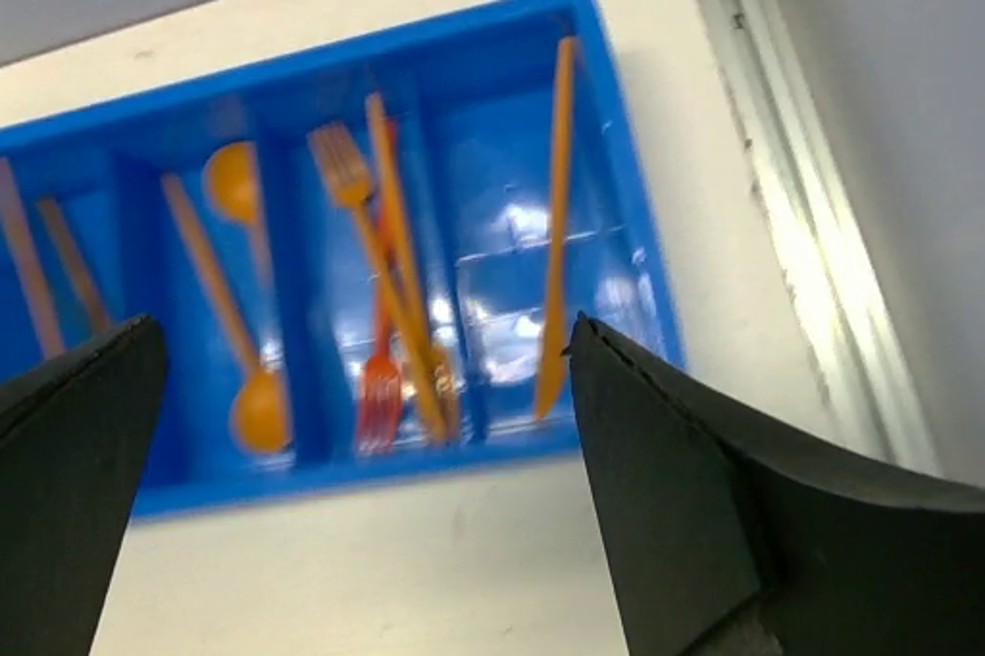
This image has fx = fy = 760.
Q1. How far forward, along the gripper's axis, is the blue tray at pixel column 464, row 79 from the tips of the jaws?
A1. 238 millimeters

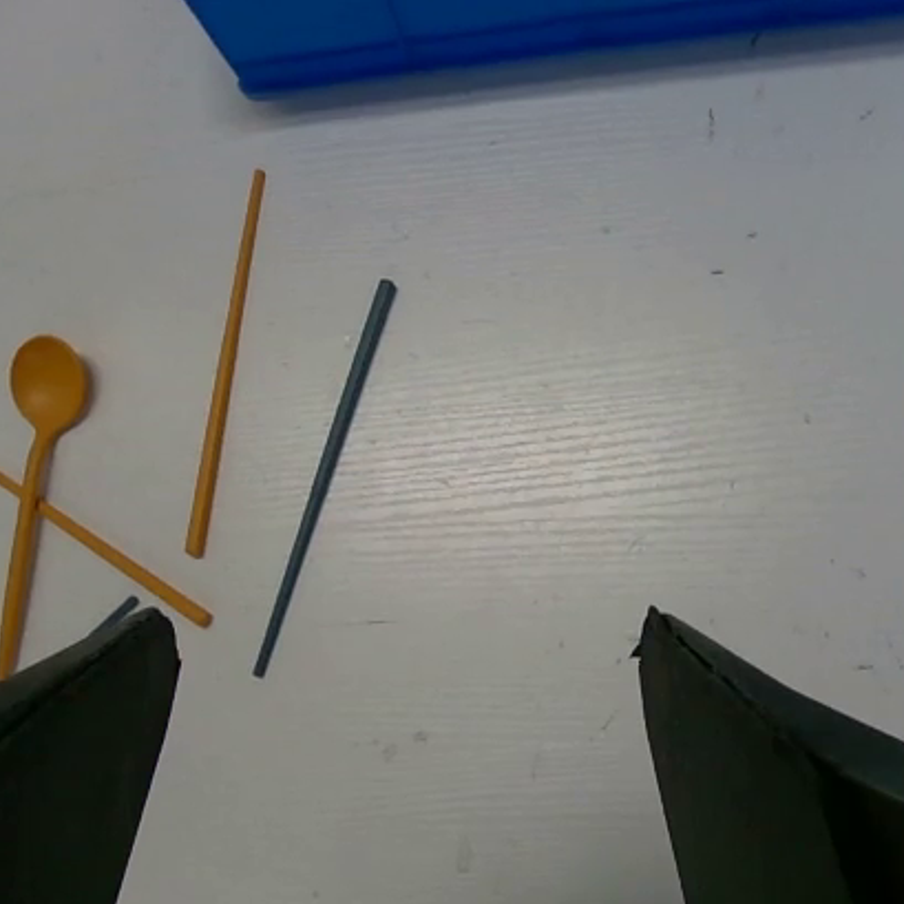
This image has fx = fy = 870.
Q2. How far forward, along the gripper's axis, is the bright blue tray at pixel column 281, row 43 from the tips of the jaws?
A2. 331 millimeters

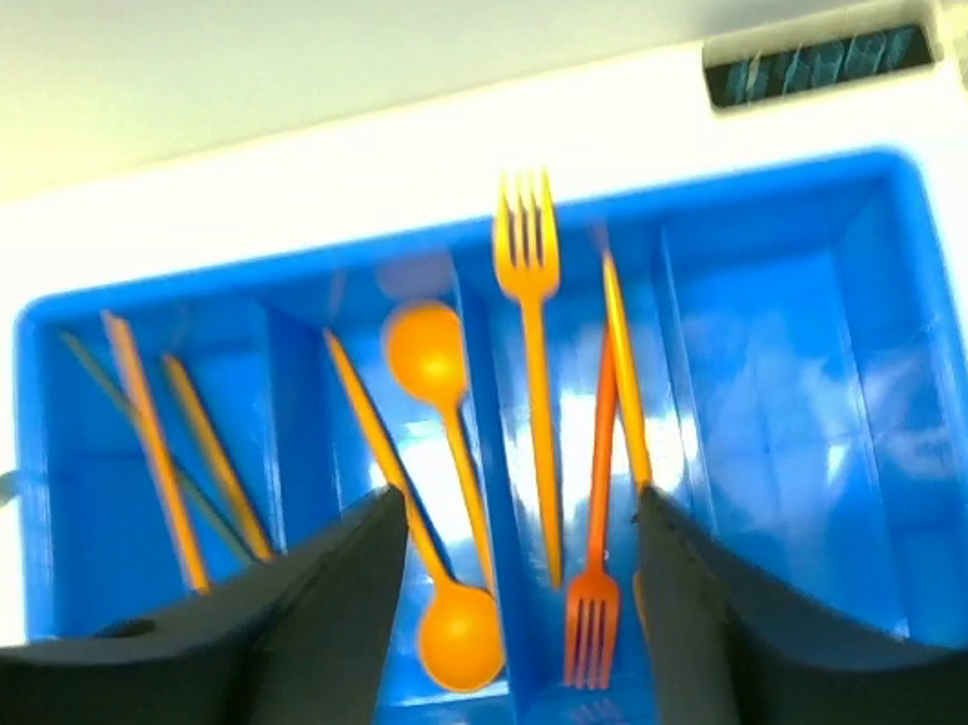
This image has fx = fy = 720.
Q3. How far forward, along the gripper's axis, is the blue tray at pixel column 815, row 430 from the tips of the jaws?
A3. 116 millimeters

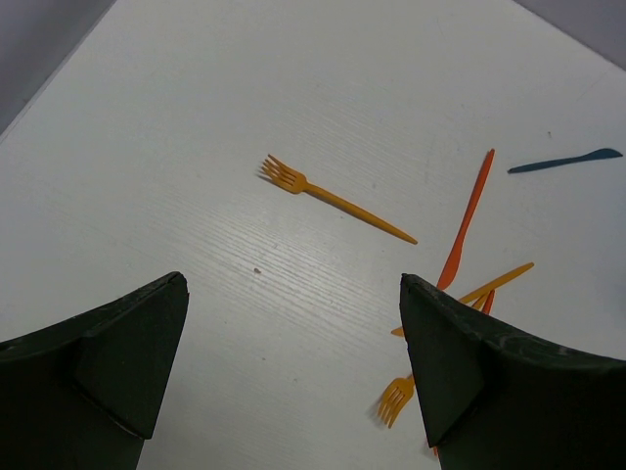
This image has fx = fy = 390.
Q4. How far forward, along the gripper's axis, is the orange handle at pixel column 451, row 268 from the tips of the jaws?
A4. 152 millimeters

